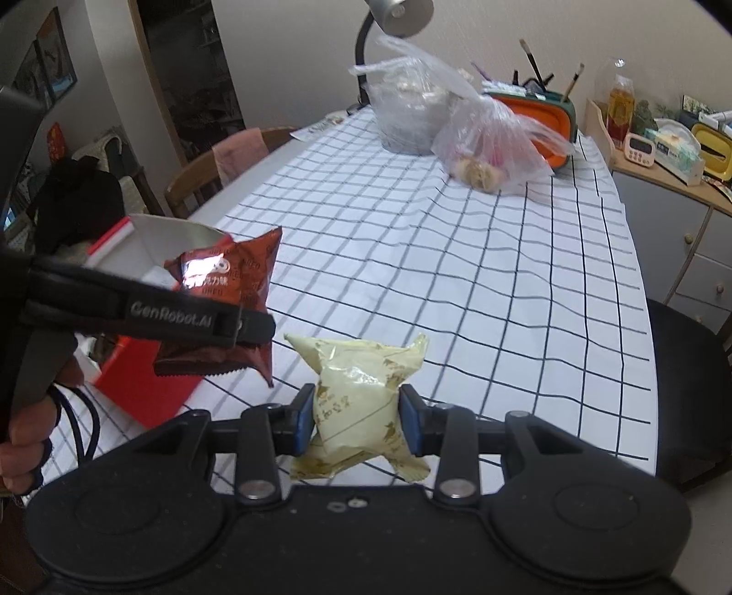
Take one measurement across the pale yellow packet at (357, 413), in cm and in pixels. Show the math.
True size ≈ 4.9 cm
Edge pixels: (356, 340), (358, 463)
Size in pixels = √((358 − 356)² + (463 − 340)²) = 123 px
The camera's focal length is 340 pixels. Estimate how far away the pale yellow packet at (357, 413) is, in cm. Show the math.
Depth = focal length × true size ÷ size in pixels = 340 × 4.9 ÷ 123 = 13.5 cm
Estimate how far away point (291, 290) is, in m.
0.42
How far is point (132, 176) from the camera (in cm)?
159.9
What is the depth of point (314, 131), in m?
0.85
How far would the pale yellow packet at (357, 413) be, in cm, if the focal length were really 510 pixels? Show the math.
Depth = focal length × true size ÷ size in pixels = 510 × 4.9 ÷ 123 = 20.3 cm
